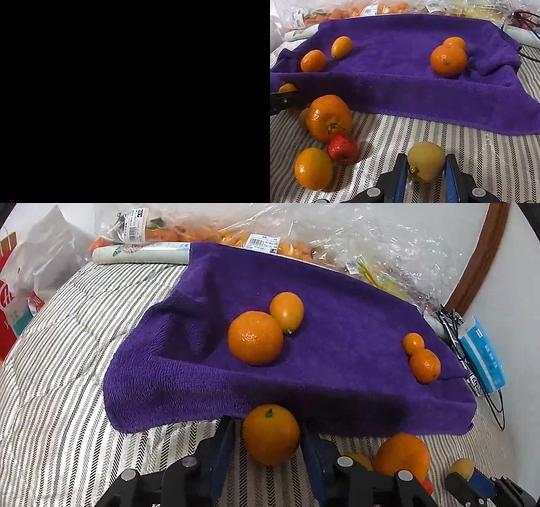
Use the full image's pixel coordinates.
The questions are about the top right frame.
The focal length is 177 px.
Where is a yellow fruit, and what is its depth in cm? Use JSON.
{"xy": [426, 161], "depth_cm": 10.6}
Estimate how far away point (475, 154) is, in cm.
14.0
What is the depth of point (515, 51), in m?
0.18
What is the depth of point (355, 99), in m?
0.17
